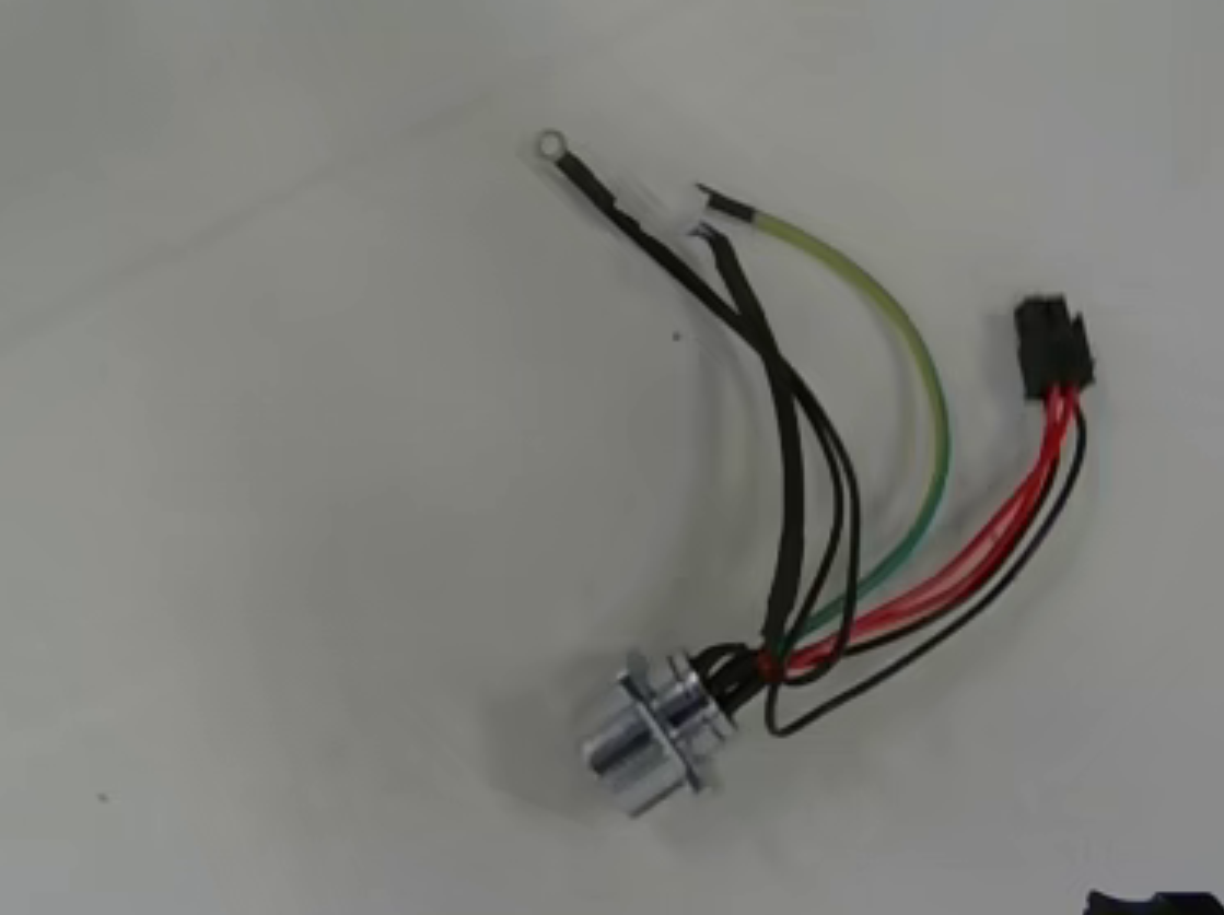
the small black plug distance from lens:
33.6 centimeters
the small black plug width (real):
1.9 centimeters
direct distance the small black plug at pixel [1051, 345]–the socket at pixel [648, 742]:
15.0 centimeters
